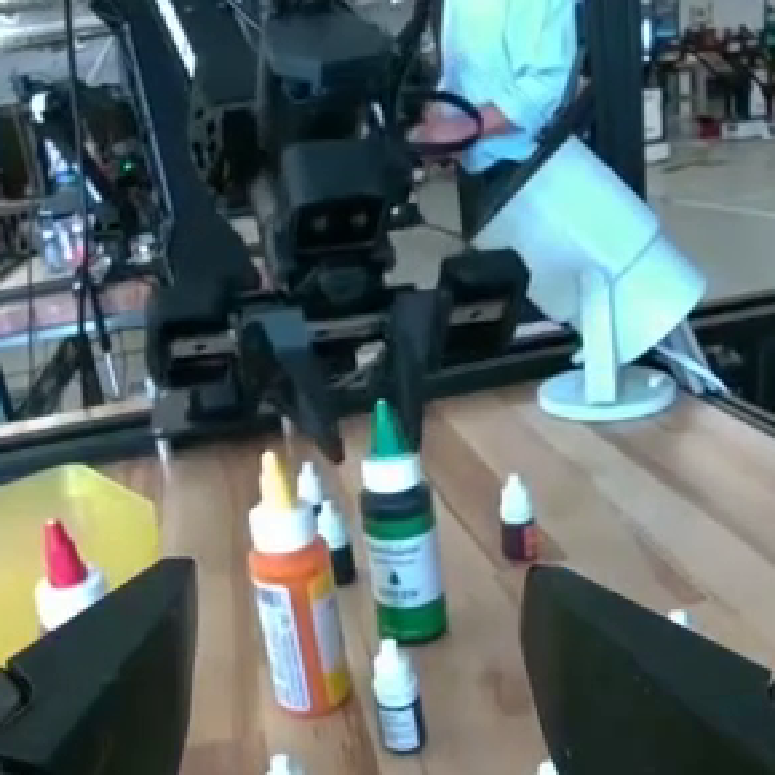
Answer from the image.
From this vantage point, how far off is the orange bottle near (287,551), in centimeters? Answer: 36.4 centimeters, roughly.
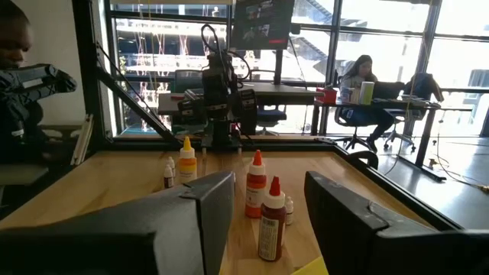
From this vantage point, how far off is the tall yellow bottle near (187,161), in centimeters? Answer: 47.8 centimeters, roughly.
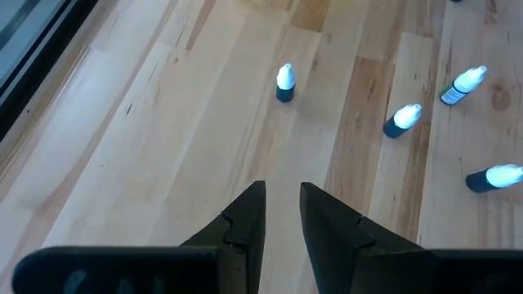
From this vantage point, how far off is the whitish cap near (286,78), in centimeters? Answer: 24.3 centimeters, roughly.
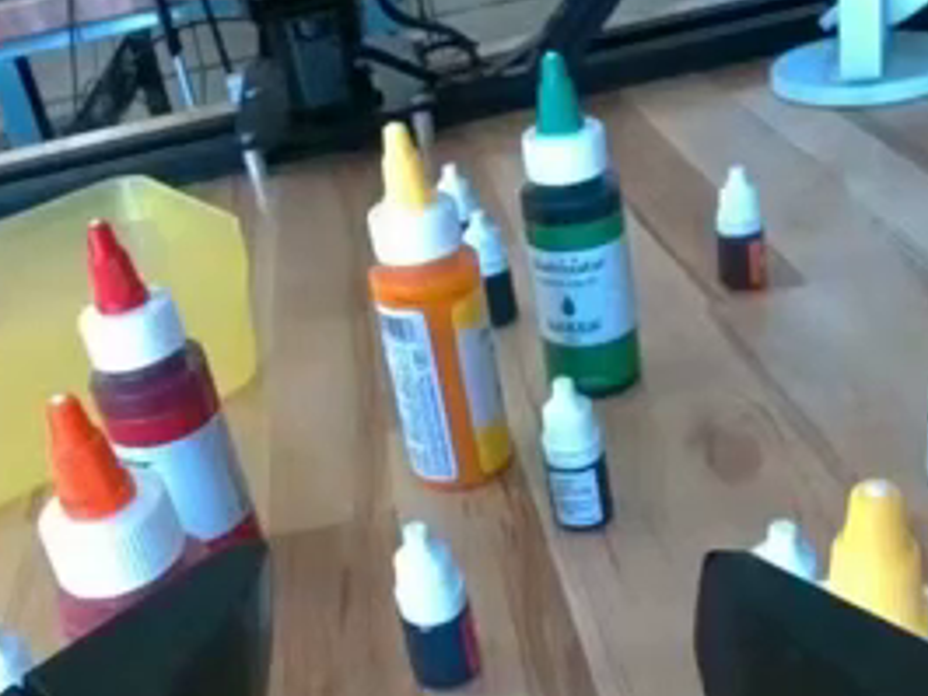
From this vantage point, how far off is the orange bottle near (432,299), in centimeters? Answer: 34.8 centimeters, roughly.
